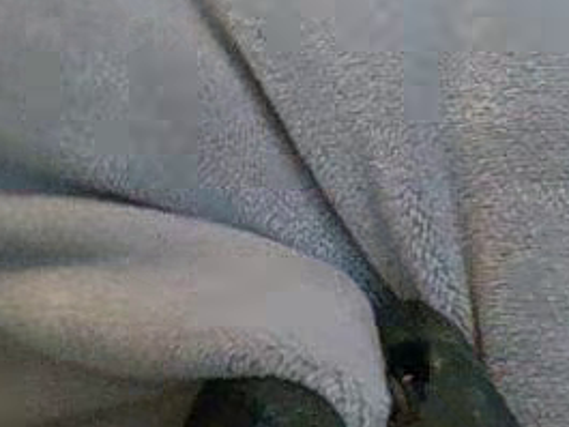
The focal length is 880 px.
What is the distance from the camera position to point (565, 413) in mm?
91

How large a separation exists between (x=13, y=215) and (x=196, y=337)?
4.0 cm

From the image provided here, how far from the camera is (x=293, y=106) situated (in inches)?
4.31

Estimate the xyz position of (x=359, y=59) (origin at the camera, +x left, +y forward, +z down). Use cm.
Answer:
(-0.9, 11.3, -1.9)

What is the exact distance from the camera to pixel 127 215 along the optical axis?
0.350 ft

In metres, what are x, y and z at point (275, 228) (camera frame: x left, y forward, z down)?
(0.001, 0.106, 0.002)

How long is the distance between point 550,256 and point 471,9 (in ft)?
0.114

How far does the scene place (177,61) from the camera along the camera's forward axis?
114mm

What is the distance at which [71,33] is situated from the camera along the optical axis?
11.7 cm

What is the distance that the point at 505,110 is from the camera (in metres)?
0.110

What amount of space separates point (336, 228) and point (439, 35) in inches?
1.15

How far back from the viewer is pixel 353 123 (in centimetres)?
10.9

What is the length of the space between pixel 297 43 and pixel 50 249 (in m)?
0.040

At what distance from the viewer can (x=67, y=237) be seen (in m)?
0.107

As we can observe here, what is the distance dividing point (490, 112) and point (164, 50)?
0.136 ft

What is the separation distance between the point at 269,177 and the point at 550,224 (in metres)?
0.034

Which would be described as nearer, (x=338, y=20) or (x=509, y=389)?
(x=509, y=389)

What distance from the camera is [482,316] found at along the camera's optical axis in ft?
0.326

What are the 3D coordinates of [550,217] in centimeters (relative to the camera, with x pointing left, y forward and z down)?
(-3.1, 10.4, 0.1)
